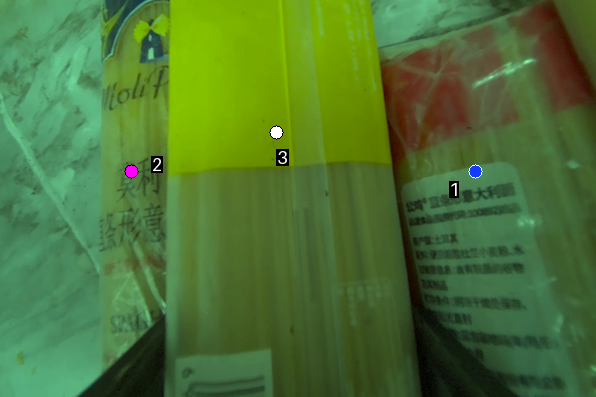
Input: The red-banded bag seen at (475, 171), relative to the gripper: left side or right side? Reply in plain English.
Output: To bring the tool in line with the red-banded bag seen at (475, 171), nudge it right.
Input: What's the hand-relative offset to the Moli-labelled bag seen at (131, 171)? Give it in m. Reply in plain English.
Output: The fingertips will meet the Moli-labelled bag seen at (131, 171) after a gripper-frame move of 0.065 meters left, 0.041 meters up and 0.035 meters forward.
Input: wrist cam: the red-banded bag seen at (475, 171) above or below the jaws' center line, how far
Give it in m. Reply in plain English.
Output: Aligning the fingers with the red-banded bag seen at (475, 171), as seen in the wrist camera, takes a vertical move of 0.052 meters up.
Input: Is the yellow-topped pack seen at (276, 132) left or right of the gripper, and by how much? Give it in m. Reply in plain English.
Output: The off-center distance of the yellow-topped pack seen at (276, 132) from the gripper centerline is 0.005 meters left.
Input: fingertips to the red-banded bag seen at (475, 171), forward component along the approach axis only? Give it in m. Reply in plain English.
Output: In the gripper's forward direction, the gap from the tips to the red-banded bag seen at (475, 171) measures 0.011 meters.
